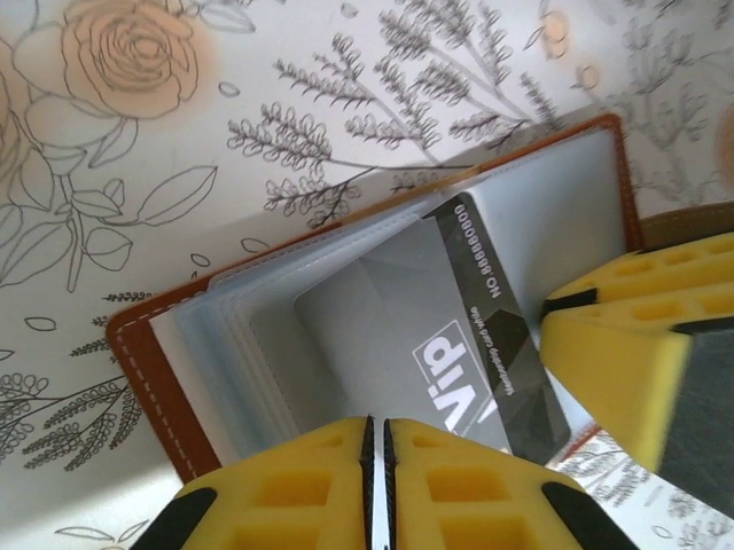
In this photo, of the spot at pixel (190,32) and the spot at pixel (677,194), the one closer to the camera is the spot at pixel (190,32).
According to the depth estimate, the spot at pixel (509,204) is 12.5 cm from the camera.
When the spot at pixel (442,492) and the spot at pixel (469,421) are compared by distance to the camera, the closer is the spot at pixel (442,492).
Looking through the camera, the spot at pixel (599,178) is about 14.4 cm away.
